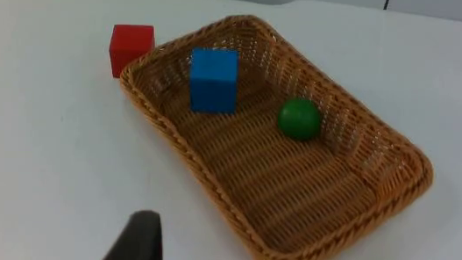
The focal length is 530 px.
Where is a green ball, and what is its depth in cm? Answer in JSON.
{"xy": [300, 119], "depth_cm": 54.6}
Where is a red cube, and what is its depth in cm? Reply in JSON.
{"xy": [131, 48], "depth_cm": 62.3}
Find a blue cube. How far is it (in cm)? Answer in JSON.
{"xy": [215, 80], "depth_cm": 55.5}
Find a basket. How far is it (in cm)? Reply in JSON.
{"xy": [187, 149], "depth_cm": 49.7}
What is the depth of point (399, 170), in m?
0.497
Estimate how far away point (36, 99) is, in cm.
63.5
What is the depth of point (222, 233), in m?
0.504
